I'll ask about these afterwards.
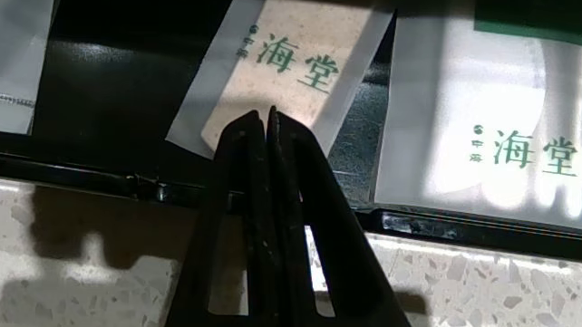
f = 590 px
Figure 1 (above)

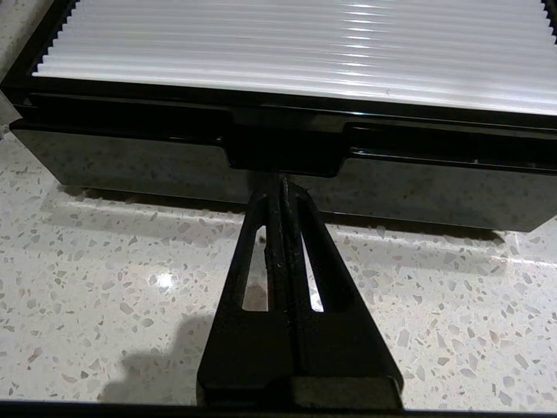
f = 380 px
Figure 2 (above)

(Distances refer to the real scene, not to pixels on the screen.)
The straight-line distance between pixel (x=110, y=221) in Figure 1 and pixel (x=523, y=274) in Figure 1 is 11.2 cm.
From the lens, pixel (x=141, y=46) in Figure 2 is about 14.3 cm away.
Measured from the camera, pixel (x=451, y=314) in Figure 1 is 16.2 cm away.
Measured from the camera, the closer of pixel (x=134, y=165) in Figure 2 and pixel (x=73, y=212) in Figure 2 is pixel (x=134, y=165) in Figure 2.
